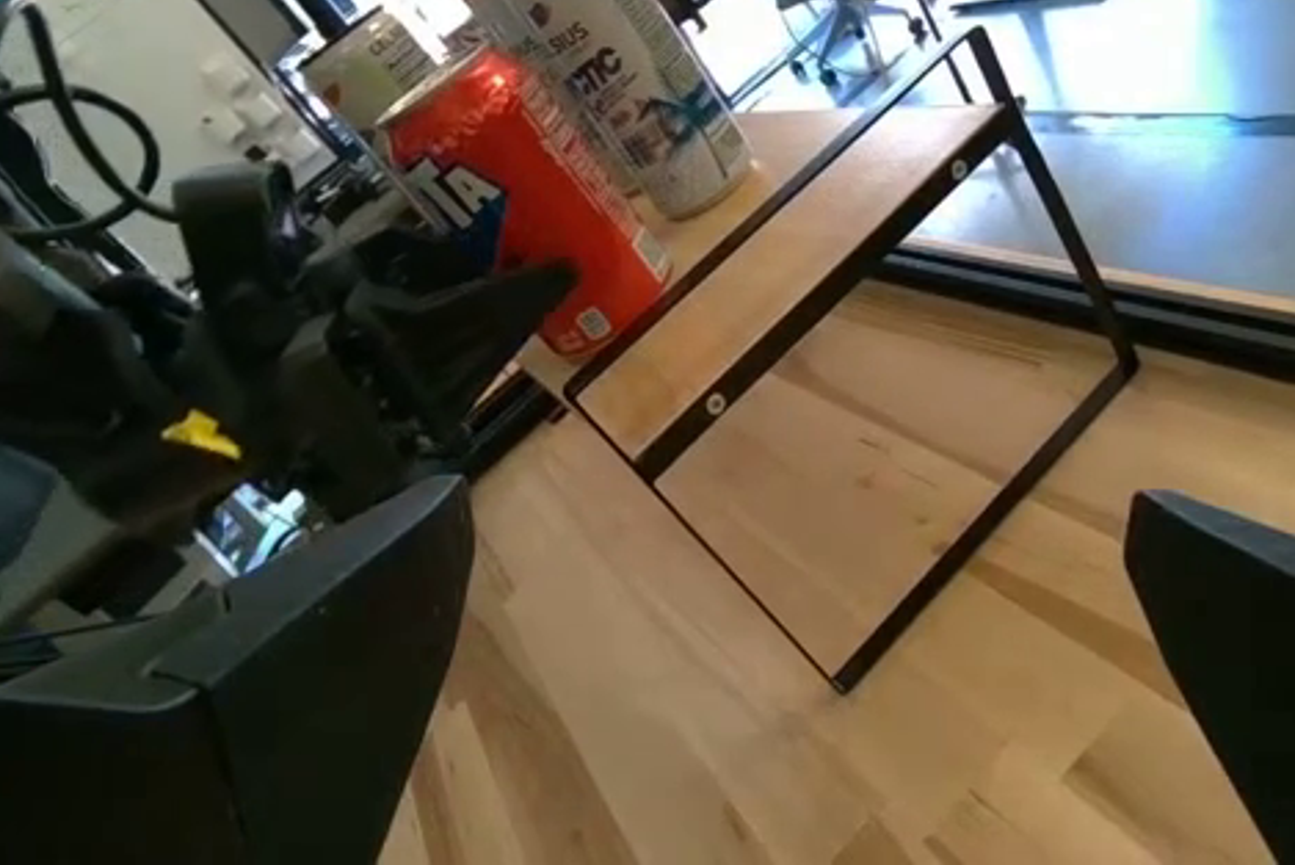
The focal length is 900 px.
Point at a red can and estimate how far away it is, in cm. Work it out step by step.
Location: (479, 136)
Opposite edges: (430, 78), (619, 330)
Apparent size = √((619 - 430)² + (330 - 78)²) = 315 px
Physical size ≈ 11.9 cm
Depth = focal length × physical size / apparent size = 900 × 11.9 / 315 = 34.0 cm
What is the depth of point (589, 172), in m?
0.36
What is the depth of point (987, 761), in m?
0.31
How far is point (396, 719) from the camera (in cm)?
8.5
